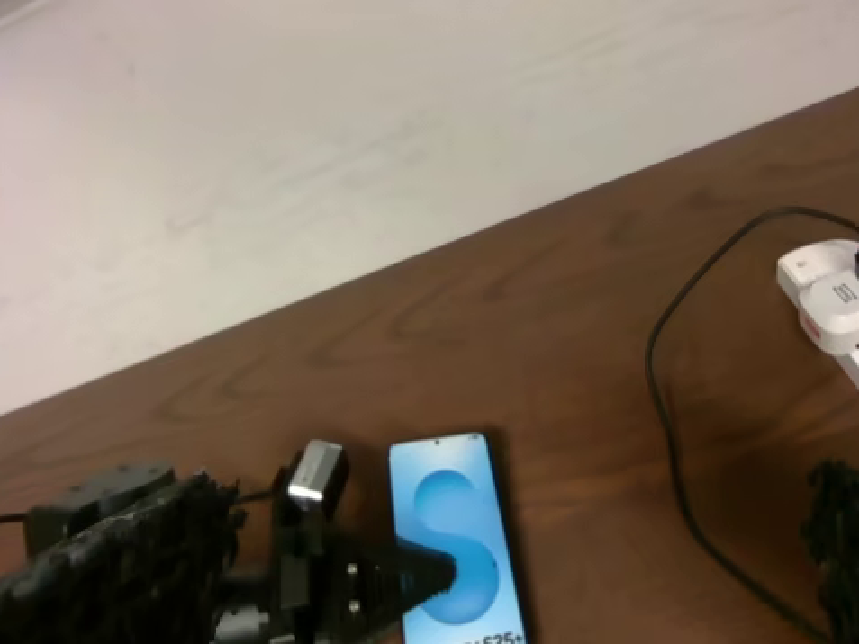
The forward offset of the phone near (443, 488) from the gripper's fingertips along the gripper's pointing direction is 25.7 cm.
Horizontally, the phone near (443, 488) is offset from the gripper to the left.
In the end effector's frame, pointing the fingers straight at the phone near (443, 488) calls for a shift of 4.5 cm left and 21.3 cm down.
